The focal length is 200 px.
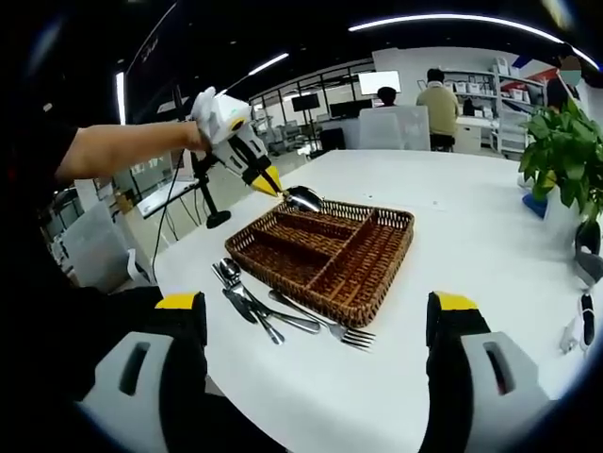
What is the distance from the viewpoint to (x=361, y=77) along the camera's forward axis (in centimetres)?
258.0

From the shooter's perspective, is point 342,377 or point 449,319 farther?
point 342,377

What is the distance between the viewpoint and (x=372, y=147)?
3.834 feet

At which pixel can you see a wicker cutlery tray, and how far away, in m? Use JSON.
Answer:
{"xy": [325, 255], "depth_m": 0.350}

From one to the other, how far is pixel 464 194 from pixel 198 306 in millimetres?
660

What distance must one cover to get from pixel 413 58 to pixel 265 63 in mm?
3792

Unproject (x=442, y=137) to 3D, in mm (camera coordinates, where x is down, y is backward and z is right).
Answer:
(-817, -1780, 1452)

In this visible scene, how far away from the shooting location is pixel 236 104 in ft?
0.78

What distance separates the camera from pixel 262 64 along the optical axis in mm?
3958

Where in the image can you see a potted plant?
(565, 160)

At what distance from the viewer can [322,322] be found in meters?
0.27

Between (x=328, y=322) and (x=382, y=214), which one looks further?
(x=382, y=214)

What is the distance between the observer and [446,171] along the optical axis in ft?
2.13

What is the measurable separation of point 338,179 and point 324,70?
5.75m

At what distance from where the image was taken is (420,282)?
28.2cm

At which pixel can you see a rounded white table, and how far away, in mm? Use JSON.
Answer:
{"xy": [452, 236], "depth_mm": 351}

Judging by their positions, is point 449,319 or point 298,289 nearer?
point 449,319

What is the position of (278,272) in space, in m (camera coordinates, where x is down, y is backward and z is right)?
(0.123, -0.382, -0.068)

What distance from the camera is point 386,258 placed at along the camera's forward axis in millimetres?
349

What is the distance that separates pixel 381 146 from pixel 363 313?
3.603 feet
